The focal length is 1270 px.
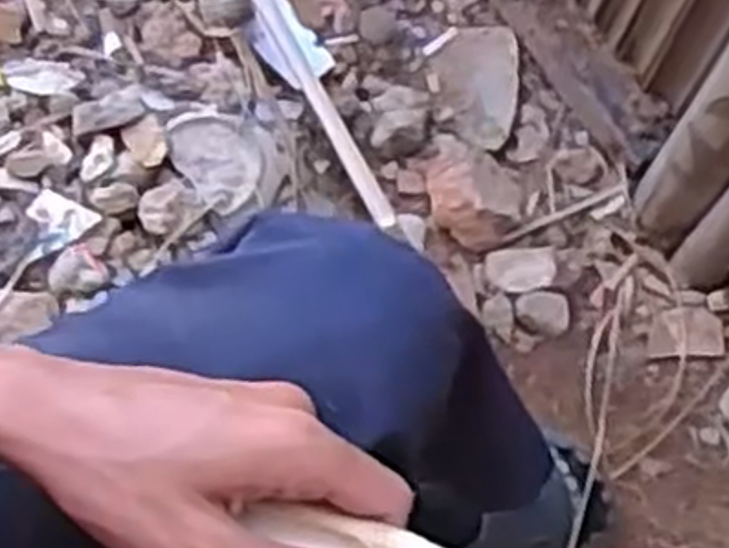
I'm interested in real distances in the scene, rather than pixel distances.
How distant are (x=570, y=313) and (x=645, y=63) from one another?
261 mm

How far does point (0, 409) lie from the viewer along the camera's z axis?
1.394ft

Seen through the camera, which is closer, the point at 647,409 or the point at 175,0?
the point at 647,409

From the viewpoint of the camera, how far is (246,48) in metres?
1.307

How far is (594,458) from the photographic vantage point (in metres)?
1.129

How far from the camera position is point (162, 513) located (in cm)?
42.0

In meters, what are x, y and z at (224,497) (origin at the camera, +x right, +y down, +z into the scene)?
(-0.048, 0.077, 0.434)

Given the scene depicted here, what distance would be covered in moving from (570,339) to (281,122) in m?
0.353

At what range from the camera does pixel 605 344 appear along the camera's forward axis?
1.208 metres

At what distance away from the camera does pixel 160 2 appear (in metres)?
1.321

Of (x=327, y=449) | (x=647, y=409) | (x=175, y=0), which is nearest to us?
(x=327, y=449)

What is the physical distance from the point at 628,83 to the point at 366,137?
26.0 cm

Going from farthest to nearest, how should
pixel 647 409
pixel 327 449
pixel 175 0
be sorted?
pixel 175 0 > pixel 647 409 > pixel 327 449

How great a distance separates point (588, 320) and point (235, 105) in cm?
40.0

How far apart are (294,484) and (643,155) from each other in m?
0.904

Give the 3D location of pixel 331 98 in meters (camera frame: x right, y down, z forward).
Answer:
(-0.034, -0.177, 1.298)

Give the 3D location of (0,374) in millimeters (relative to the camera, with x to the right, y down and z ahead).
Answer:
(-127, 35, 434)

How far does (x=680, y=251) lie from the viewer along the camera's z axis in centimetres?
122.1

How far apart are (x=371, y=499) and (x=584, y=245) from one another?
83.5cm

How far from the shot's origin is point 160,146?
4.005 feet

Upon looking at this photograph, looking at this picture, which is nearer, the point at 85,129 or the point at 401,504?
the point at 401,504

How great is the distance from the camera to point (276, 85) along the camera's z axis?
1.298 metres

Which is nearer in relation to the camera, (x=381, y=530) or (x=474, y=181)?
(x=381, y=530)
